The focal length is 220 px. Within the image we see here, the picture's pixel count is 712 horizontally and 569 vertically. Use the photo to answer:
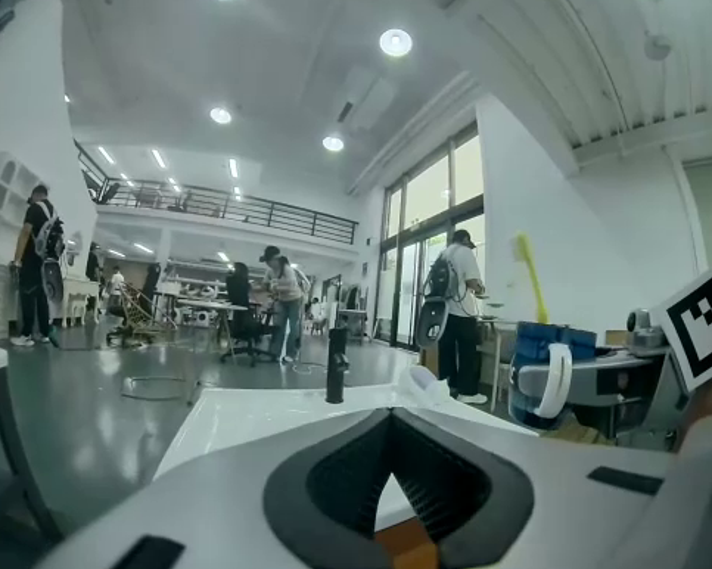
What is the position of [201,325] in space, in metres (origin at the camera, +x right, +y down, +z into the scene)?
(-3.728, 0.901, 4.835)

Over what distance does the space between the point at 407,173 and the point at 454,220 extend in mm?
2479

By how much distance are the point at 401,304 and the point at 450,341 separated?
10.079 feet

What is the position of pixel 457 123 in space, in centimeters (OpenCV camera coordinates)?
(190.9, -327.3, 366.6)

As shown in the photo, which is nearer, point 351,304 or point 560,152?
point 560,152

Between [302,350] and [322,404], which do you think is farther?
[302,350]

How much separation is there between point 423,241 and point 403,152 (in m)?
2.283

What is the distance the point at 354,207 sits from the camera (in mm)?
6936

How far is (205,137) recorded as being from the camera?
4.822m

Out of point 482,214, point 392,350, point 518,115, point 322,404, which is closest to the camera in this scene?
point 322,404

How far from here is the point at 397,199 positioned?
18.669 feet

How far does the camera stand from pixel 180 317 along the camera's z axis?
466.1 centimetres

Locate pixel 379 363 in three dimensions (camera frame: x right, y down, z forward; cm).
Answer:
(32.4, 112.7, 303.8)

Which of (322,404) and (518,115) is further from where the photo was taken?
(518,115)

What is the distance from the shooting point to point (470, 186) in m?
3.467

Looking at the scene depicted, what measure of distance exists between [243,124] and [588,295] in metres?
7.390

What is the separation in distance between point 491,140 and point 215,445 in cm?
413.4

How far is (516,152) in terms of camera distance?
2329 mm

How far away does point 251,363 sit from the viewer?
231.1 centimetres

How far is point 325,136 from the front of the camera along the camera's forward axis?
17.165 feet

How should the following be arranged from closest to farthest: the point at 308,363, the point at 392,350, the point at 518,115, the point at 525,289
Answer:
the point at 518,115 < the point at 525,289 < the point at 308,363 < the point at 392,350

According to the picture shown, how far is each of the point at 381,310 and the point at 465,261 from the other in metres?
3.955

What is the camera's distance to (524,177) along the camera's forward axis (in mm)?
2229
